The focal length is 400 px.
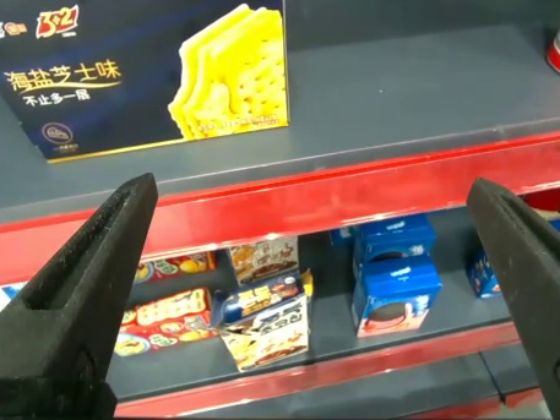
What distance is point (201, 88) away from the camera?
0.768ft

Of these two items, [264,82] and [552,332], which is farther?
[264,82]

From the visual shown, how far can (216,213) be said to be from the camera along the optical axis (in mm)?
241

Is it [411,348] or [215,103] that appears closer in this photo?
[215,103]

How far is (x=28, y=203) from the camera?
234 millimetres

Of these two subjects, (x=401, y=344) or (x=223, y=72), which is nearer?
(x=223, y=72)

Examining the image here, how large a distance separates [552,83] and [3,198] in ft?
1.211

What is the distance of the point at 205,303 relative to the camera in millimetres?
552

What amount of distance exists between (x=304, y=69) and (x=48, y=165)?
0.191 m

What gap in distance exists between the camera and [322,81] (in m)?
0.293

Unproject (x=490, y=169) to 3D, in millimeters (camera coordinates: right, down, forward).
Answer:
(136, -26, 256)

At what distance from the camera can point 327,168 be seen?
0.249 m

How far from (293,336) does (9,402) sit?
49.6cm

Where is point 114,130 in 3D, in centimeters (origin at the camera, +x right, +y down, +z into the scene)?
(-10.2, -4.9, 24.6)

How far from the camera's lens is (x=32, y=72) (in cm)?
21.2

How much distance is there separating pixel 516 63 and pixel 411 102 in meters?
0.097

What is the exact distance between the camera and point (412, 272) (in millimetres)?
527

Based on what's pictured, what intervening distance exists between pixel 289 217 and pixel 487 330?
51.5cm

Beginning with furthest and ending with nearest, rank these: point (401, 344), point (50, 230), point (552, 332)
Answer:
point (401, 344) > point (50, 230) > point (552, 332)

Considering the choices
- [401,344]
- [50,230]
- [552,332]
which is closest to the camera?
[552,332]

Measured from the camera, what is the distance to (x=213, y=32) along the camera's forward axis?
21.1 centimetres

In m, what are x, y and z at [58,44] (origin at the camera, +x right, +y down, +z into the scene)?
(-0.113, -0.085, 0.203)

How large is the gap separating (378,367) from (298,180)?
481 mm
